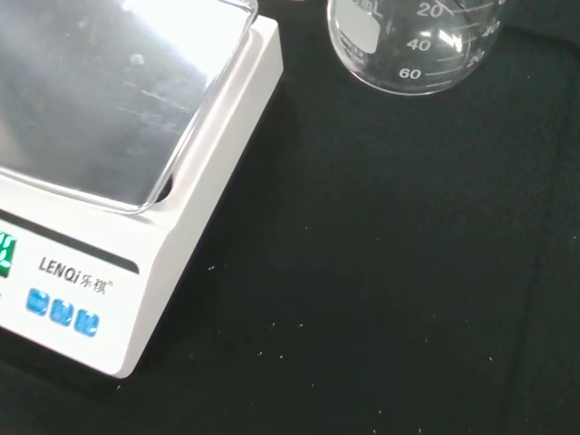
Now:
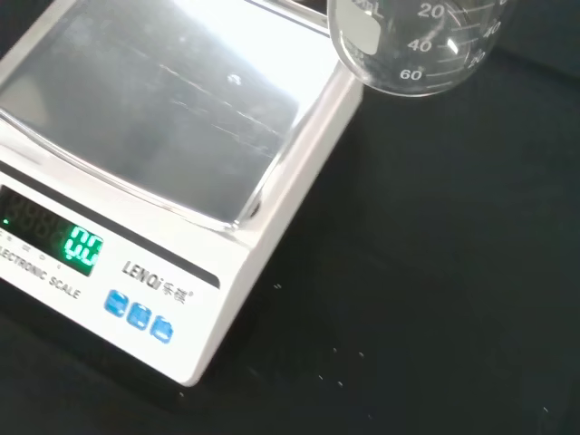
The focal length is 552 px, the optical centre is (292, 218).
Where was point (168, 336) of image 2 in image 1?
[93, 329]
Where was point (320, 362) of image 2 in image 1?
[259, 340]
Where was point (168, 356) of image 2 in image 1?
[95, 349]
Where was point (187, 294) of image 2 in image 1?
[106, 283]
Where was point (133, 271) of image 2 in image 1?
[50, 267]
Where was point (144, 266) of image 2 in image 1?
[60, 261]
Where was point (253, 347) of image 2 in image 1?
[189, 332]
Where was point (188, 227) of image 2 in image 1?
[99, 214]
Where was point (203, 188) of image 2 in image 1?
[110, 173]
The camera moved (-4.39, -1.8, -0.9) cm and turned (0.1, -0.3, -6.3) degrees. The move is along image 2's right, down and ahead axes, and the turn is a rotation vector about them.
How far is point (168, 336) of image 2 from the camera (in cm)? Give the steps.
Same point in image 1: (93, 329)
Lens distortion: small
With the camera's turn undone = (93, 329) rotated by (-0.1, 0.3, 6.3) degrees = (85, 307)
Parallax in x = 85 - 168 = -83 px
Pixels from centre = 85 - 292 = -207 px
Depth = (focal length · move right - pixels from centre · move ahead) / parallax = (552 · (-4.39) - (-207) · (-0.9)) / (-83) = (-2423.28 - 186.3) / (-83) = -2609.58 / (-83) = 31.4 cm
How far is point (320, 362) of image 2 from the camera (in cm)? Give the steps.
Same point in image 1: (259, 340)
Lens distortion: small
With the camera's turn undone = (259, 340) rotated by (-0.1, 0.3, 6.3) degrees = (249, 337)
Parallax in x = 249 - 320 = -71 px
Pixels from centre = 249 - 292 = -43 px
Depth = (focal length · move right - pixels from centre · move ahead) / parallax = (552 · (-4.39) - (-43) · (-0.9)) / (-71) = (-2423.28 - 38.7) / (-71) = -2461.98 / (-71) = 34.7 cm
